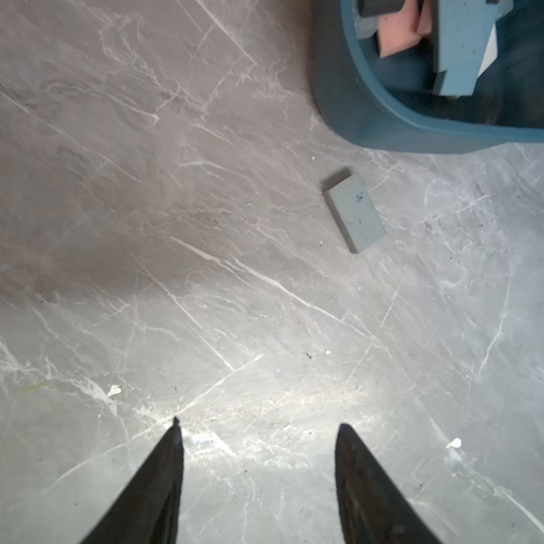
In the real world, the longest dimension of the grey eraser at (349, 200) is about 1.7 in.
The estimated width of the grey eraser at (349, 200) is 1.1 in.
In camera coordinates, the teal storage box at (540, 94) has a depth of 7.7 in.
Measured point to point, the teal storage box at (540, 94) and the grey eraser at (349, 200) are 5.4 in apart.
